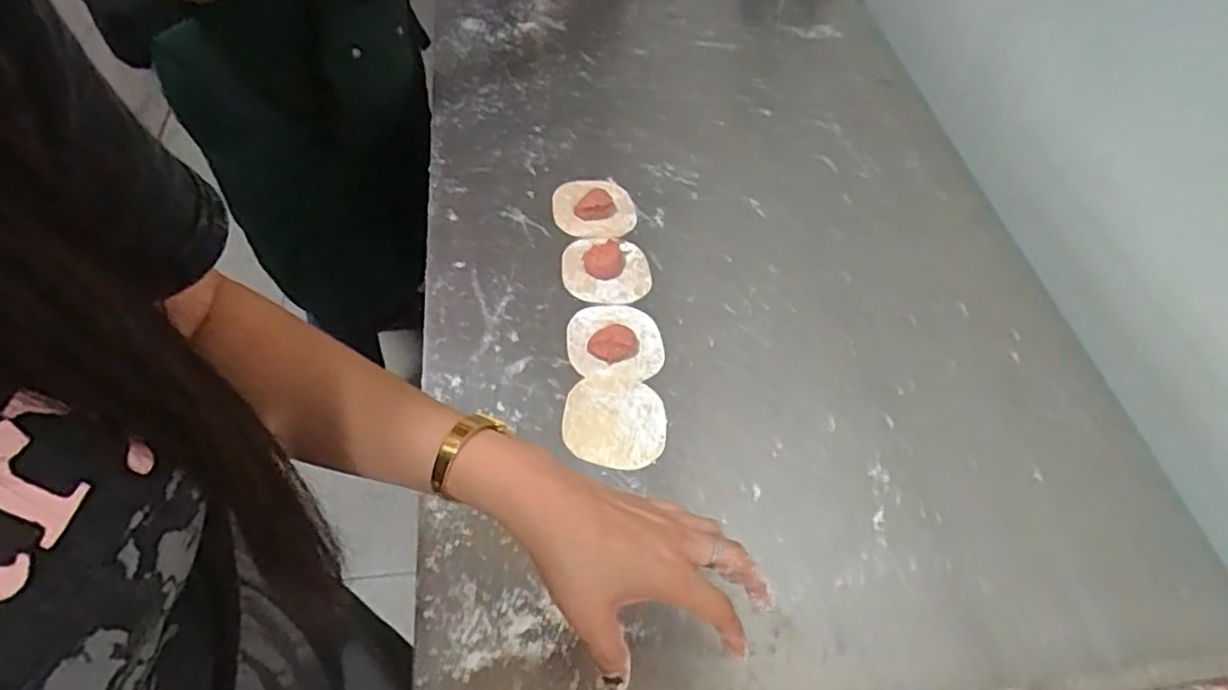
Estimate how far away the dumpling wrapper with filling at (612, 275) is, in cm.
62.0
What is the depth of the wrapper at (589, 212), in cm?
66.8
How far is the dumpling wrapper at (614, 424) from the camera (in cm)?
54.1
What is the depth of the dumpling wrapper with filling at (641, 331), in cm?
57.4
